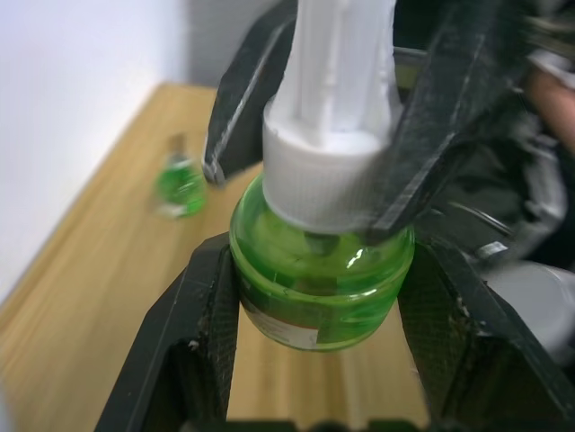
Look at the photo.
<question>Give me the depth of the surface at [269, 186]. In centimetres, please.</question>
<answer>About 6.3 centimetres</answer>
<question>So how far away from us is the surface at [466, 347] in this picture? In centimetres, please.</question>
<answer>About 6.0 centimetres</answer>
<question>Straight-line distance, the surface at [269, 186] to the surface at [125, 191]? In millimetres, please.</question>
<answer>About 337 millimetres</answer>
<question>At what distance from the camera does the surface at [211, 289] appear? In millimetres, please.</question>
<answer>About 66 millimetres</answer>
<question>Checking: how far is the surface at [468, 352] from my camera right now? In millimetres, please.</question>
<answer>About 60 millimetres</answer>
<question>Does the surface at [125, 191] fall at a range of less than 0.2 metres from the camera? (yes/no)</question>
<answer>No</answer>
